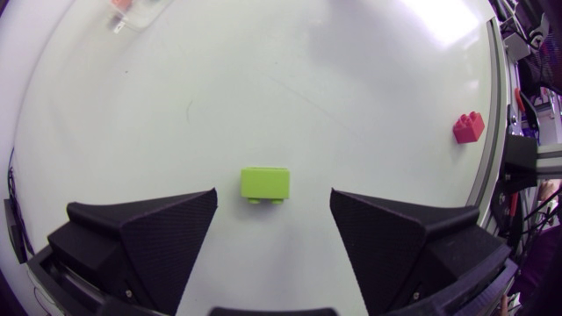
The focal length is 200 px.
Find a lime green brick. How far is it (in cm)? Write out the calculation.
Position in the image: (264, 180)
Edge pixels: (241, 185), (288, 185)
Span in pixels = 288 - 241 = 47 px
Physical span: about 3.1 cm
Depth = focal length * physical span / span in pixels = 200 * 3.1 / 47 = 13.2 cm
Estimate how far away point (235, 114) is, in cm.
16.3
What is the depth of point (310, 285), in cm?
14.8
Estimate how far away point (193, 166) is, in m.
0.160
